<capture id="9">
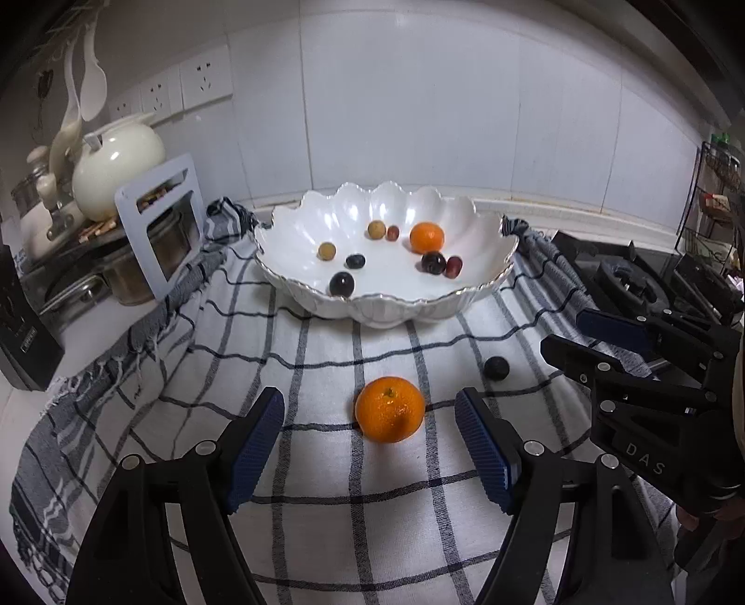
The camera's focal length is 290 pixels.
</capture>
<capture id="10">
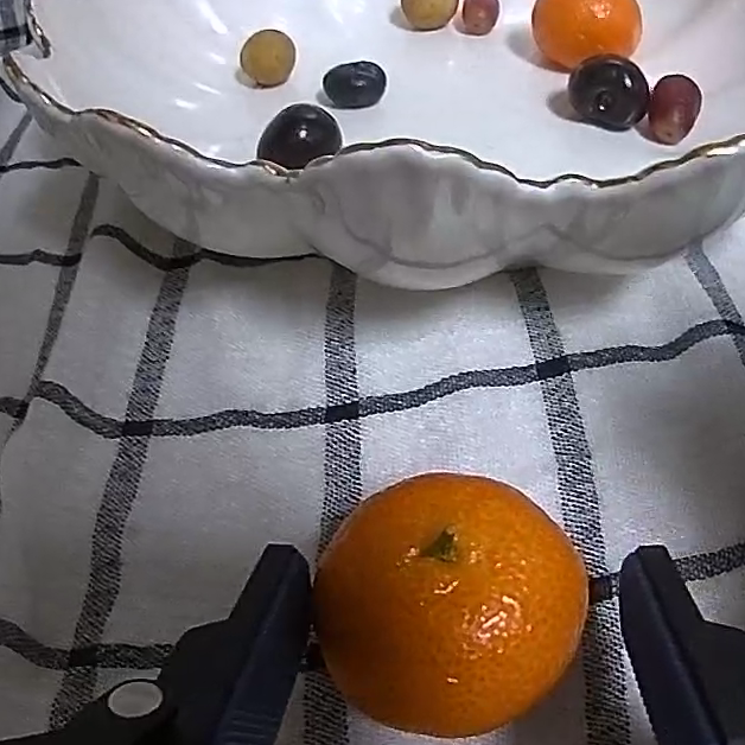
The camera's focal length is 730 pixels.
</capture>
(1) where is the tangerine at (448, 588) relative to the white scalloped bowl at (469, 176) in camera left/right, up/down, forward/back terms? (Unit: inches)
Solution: left by 0.1, then down by 2.6, then back by 0.5
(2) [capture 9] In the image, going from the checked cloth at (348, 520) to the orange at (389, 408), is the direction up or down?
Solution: up
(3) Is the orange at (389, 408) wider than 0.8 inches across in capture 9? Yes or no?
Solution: yes
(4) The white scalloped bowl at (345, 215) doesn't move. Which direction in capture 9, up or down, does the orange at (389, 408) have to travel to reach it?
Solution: up
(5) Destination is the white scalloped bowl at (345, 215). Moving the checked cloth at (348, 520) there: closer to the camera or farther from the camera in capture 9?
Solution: farther
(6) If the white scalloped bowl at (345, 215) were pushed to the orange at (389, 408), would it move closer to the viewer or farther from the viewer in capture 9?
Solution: closer
